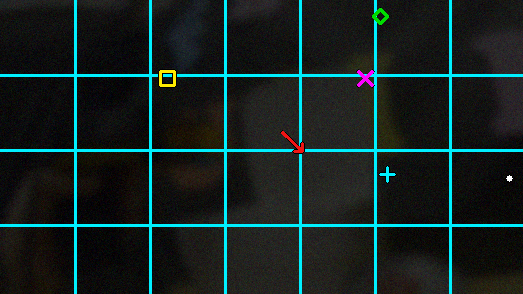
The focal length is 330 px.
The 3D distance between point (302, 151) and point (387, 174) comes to 355 millimetres.
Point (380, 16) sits 818 millimetres from the camera.
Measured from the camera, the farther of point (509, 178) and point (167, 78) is point (167, 78).
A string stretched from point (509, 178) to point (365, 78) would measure 457 millimetres.
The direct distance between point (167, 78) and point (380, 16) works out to 871 millimetres.
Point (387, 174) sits 720 millimetres from the camera.
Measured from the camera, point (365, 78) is 792 millimetres away.
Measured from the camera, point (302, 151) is 464 millimetres away.
